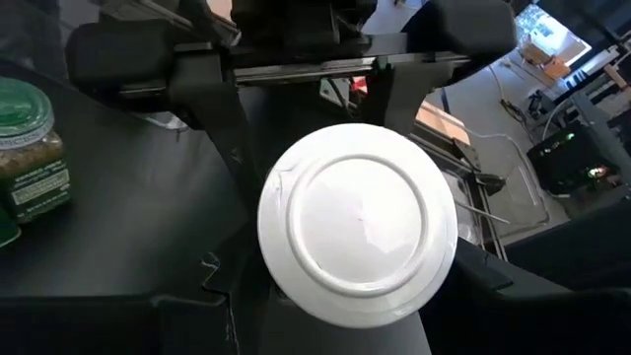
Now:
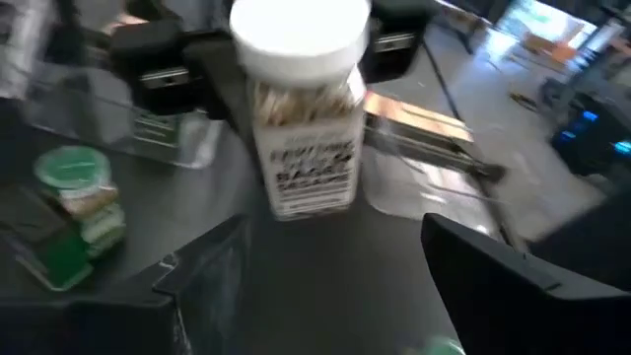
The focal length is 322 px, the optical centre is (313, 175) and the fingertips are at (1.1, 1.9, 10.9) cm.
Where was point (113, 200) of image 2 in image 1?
[57, 158]
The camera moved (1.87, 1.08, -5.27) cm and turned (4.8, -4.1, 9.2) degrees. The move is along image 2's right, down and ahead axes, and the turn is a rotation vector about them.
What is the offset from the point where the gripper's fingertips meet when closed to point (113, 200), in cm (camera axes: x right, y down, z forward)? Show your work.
Match in image 1: (57, 158)
Lens distortion: small
With the camera's turn undone = (57, 158) rotated by (-4.8, 4.1, -9.2) degrees = (94, 222)
Parallax in y = 222 - 200 = 22 px
Pixels from centre = 222 - 175 = 47 px
Depth = (focal length * move down - pixels from centre * move ahead) / parallax = (322 * 1.08 - 47 * (-5.27)) / 22 = (347.76 - (-247.69)) / 22 = 595.45 / 22 = 27.1 cm
Right of the camera: about -17.0 cm
Down from the camera: about 2.2 cm
From the fingertips = (right, down, depth) - fingertips = (-17.0, 2.2, 27.1) - (1.1, 1.9, 10.9) = (-18.1, 0.3, 16.2) cm
Between the fingers? no
